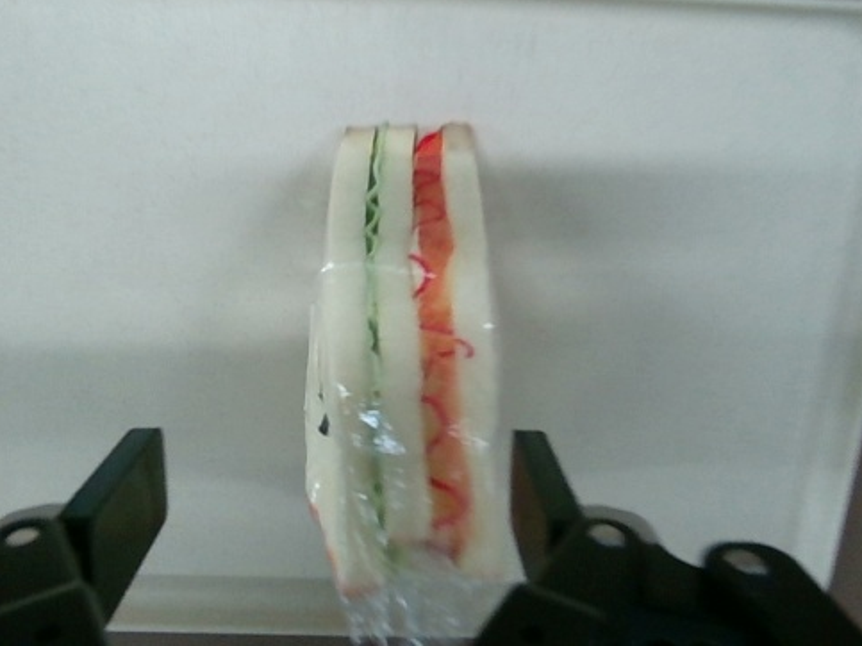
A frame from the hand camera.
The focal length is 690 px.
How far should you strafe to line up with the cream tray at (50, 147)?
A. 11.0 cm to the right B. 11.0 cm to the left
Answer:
B
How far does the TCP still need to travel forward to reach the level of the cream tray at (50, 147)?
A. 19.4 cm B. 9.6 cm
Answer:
B
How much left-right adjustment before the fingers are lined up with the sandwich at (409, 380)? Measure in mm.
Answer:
17 mm to the right.
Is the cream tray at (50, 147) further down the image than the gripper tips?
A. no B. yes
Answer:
A
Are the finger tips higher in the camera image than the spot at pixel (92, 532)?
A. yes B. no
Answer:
A
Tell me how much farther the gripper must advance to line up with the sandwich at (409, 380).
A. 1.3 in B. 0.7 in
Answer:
A
